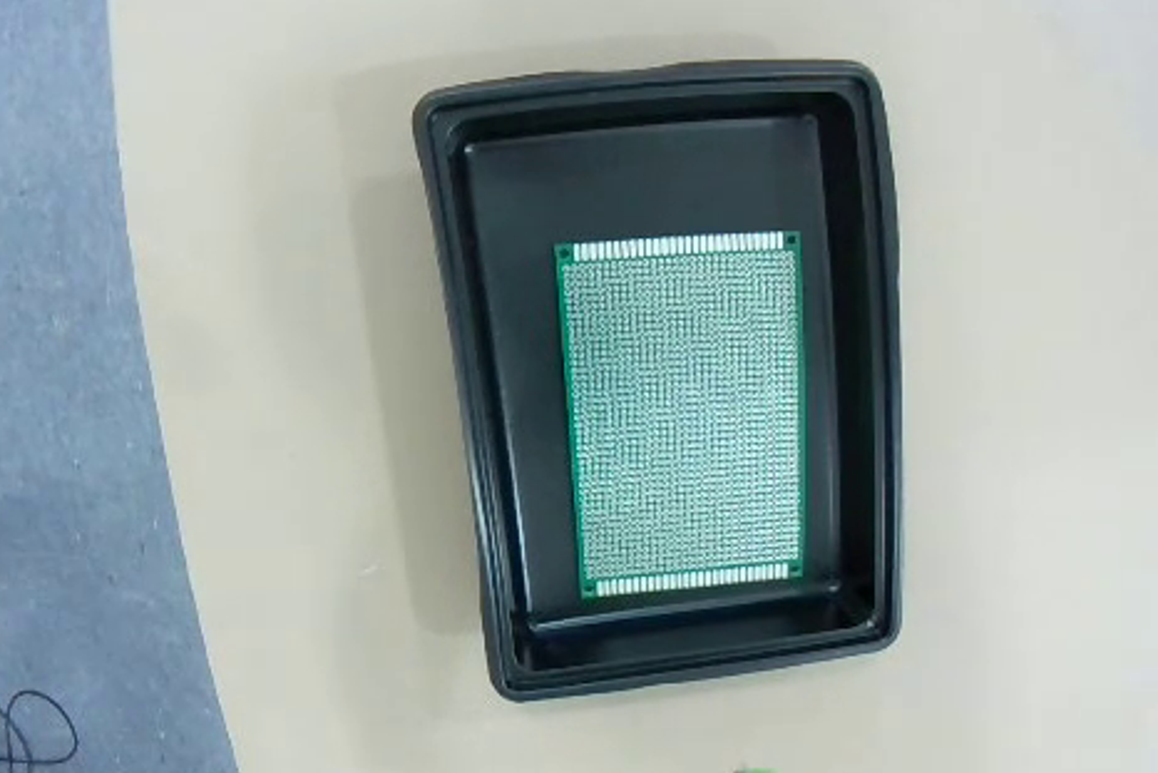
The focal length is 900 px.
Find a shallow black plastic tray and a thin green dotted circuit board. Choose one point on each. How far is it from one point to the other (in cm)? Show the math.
Shallow black plastic tray: pixel (702, 147), depth: about 25.8 cm
Thin green dotted circuit board: pixel (679, 324), depth: about 27.9 cm
Difference in the image plane: about 5.4 cm
Depth difference = 27.9 - 25.8 = 2.1 cm
Total distance = sqrt(difference in the image plane^2 + depth difference^2) = sqrt(5.4^2 + 2.1^2) = 5.8 cm
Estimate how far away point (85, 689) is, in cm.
132.6
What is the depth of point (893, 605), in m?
0.279
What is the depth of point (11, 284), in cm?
112.3
